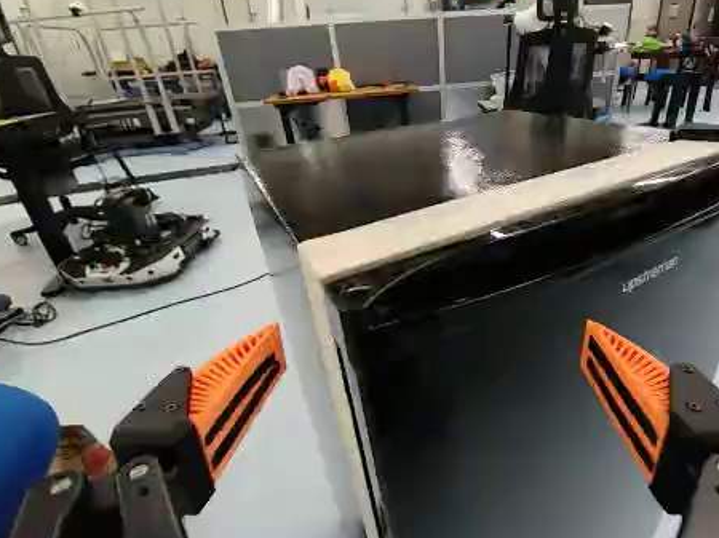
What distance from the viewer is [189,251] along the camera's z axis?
2.197 metres

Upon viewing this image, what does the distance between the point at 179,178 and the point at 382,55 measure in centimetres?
231.0

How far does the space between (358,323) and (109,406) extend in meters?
1.431

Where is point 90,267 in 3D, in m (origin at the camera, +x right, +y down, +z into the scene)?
(-1.227, -0.014, 2.022)

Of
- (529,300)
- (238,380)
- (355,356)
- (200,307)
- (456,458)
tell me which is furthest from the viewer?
(200,307)

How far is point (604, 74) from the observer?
2.991 m

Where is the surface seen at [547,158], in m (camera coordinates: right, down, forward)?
(0.177, -0.104, 0.331)

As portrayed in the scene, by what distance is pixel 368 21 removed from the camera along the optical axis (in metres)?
2.739

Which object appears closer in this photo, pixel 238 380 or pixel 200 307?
pixel 238 380

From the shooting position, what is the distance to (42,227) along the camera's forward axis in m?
1.998

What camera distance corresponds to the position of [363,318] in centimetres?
17.9

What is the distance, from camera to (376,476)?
0.757 feet

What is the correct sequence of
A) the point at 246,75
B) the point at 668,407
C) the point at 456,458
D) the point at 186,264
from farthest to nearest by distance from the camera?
the point at 246,75, the point at 186,264, the point at 456,458, the point at 668,407

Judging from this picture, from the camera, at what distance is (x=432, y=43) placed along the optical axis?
281.9cm

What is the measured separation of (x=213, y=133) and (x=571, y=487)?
6072 millimetres

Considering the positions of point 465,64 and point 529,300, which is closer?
point 529,300

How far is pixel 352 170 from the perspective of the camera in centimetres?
36.9

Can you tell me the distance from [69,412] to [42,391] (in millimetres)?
196

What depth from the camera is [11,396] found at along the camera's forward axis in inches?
19.88

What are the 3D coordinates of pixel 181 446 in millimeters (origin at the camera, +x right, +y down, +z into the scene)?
(-51, 52, 125)

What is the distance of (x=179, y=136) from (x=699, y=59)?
6.453m

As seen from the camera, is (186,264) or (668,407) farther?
(186,264)

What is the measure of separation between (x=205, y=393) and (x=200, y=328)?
160.3 centimetres
